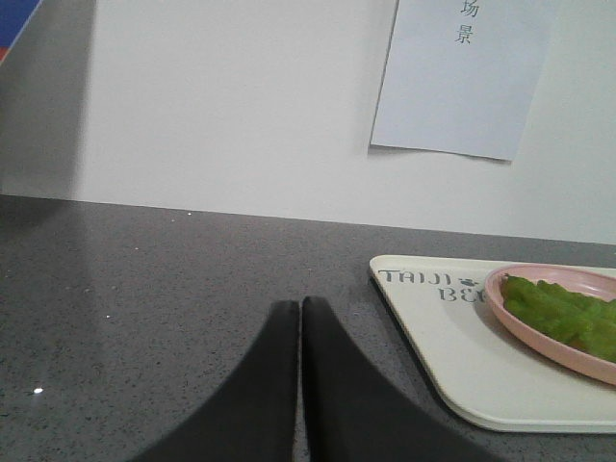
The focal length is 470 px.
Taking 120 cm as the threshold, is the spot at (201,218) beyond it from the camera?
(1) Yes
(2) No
(2) No
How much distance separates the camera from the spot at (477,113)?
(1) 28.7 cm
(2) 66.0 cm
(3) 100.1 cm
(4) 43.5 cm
(2) 66.0 cm
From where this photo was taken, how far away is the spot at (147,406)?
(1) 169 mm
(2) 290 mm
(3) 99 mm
(2) 290 mm
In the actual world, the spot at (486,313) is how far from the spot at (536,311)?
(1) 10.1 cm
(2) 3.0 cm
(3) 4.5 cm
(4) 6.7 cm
(3) 4.5 cm
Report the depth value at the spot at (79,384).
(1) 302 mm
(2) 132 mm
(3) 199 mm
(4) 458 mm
(1) 302 mm
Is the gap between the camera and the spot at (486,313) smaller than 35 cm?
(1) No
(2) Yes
(1) No
